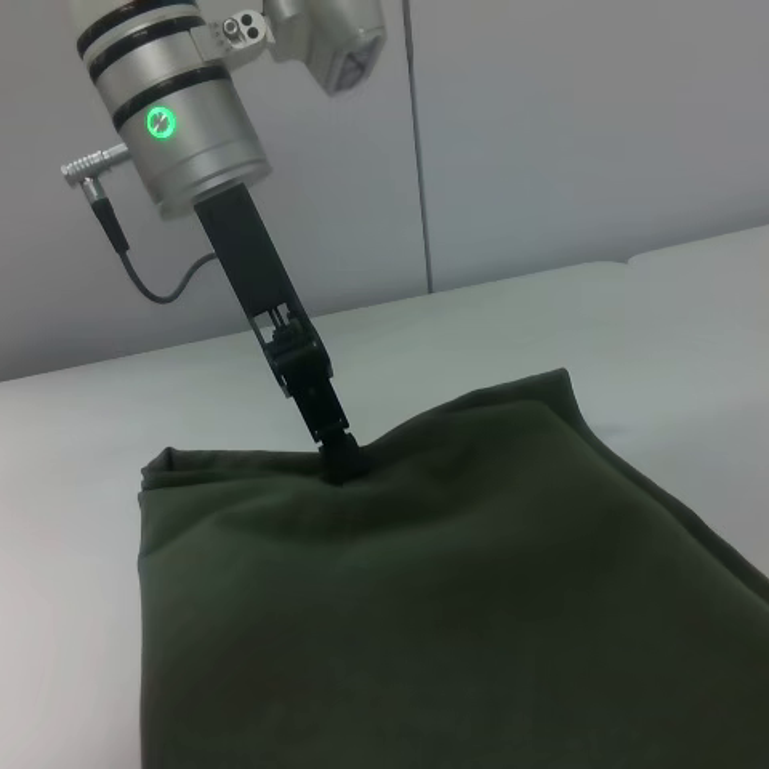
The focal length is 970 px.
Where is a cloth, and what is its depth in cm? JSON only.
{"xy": [502, 601], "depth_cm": 37.9}
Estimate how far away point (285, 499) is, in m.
0.46
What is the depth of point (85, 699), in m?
0.37
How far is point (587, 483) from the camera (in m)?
0.45
